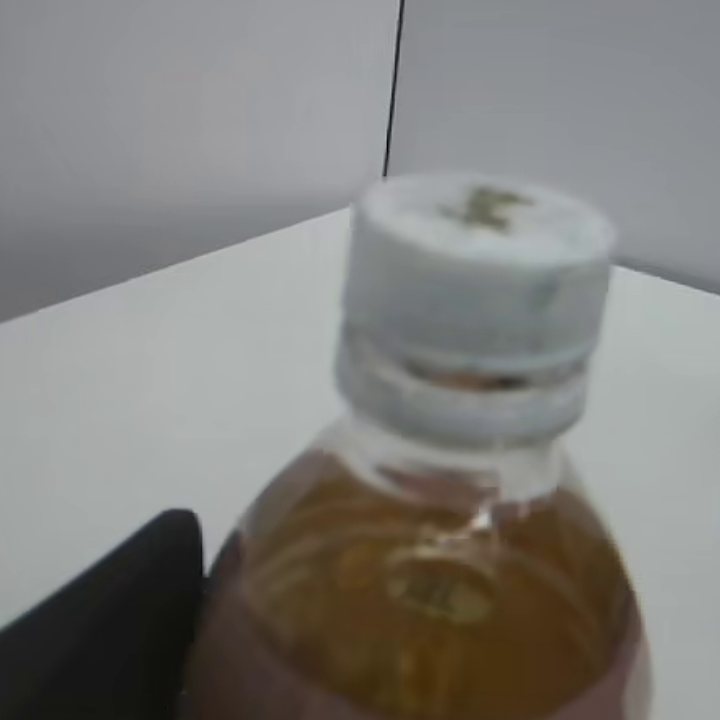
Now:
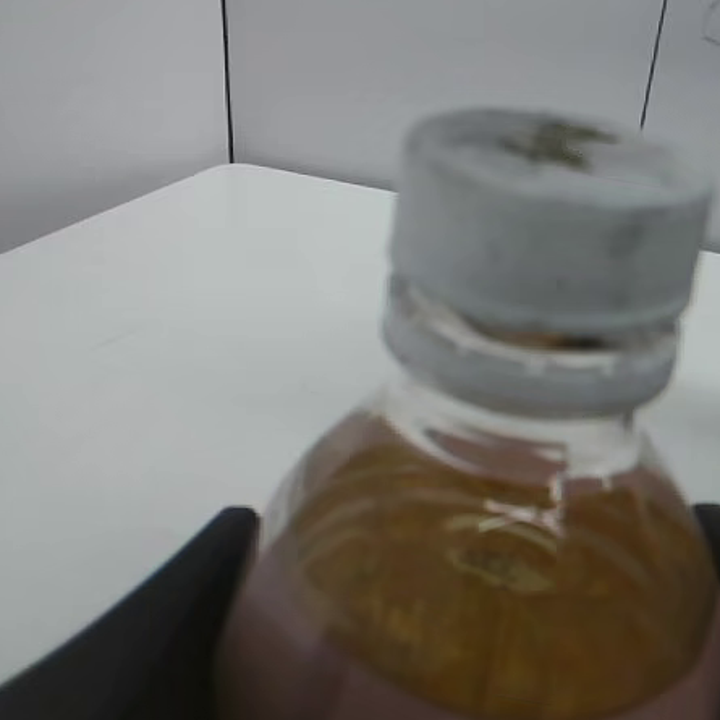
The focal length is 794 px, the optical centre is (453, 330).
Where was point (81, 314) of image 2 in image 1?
[242, 319]
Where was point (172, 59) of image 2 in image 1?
[344, 91]
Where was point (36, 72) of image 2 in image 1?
[228, 93]
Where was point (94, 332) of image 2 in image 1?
[252, 337]
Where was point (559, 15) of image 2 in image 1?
out of view
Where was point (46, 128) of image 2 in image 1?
[228, 145]
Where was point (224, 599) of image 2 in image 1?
on the gripper
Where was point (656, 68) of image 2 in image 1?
out of view
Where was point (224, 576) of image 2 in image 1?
on the gripper
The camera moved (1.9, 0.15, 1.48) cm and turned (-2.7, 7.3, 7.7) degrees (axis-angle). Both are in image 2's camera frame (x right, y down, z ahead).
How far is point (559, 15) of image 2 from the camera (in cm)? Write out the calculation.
Same point in image 1: out of view, so can't triangulate
Depth: about 60.1 cm
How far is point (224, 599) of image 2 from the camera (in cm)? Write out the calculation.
Same point in image 1: it moves with the camera, so can't triangulate
Depth: about 10.0 cm
